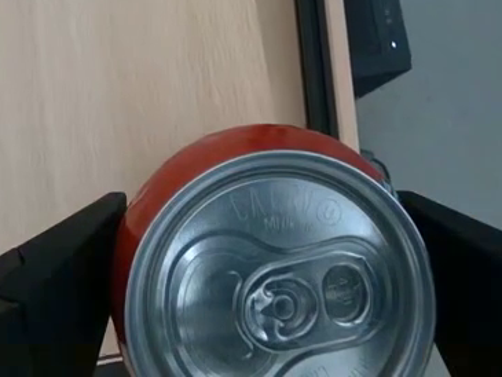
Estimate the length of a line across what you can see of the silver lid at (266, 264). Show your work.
Physical span ≈ 5.2 cm
Endpoints: (132, 264), (428, 264)
Apparent span = 428 - 132 = 296 px
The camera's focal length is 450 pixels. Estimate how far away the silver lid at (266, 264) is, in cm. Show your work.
Depth = focal length * physical span / apparent span = 450 * 5.2 / 296 = 7.9 cm
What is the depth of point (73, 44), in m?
0.207
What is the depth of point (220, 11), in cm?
21.3
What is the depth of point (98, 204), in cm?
9.8
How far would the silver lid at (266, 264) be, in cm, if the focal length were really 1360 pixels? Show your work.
Depth = focal length * physical span / apparent span = 1360 * 5.2 / 296 = 23.9 cm
